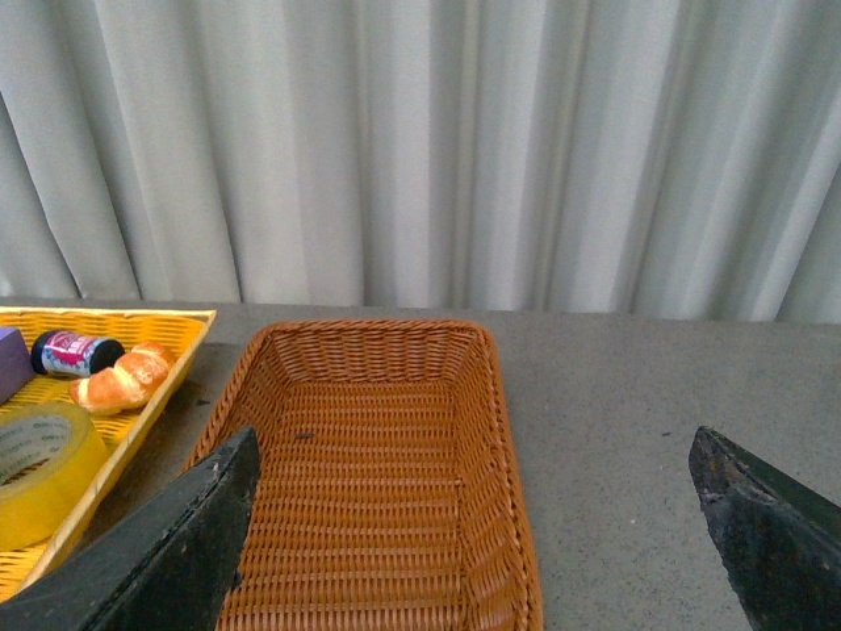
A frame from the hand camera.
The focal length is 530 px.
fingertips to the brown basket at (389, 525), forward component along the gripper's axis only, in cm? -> 19.1 cm
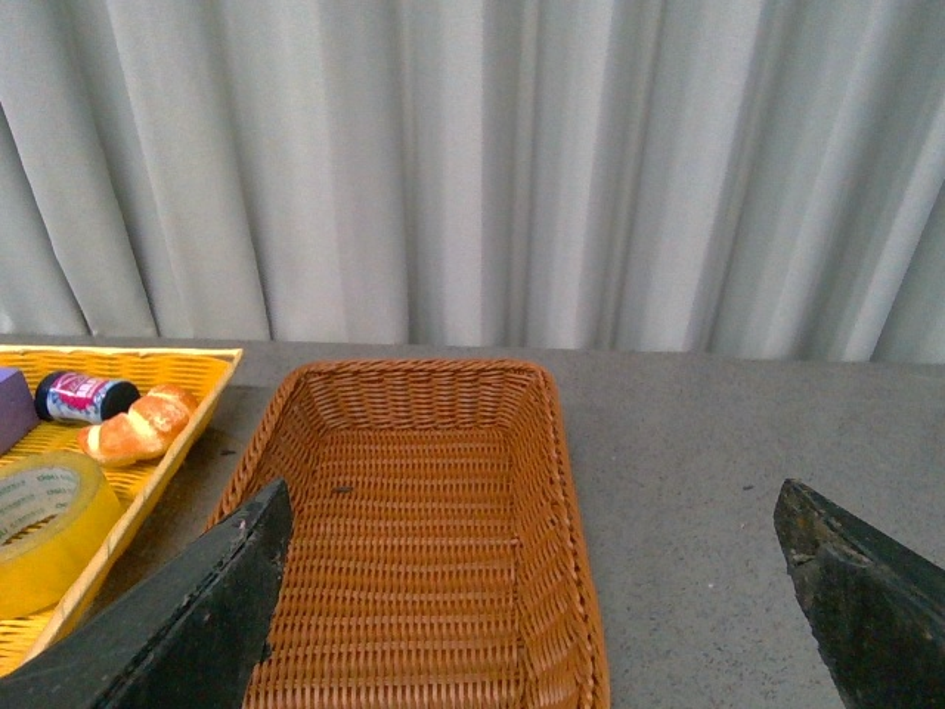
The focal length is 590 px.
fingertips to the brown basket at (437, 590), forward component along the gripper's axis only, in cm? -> 19.1 cm
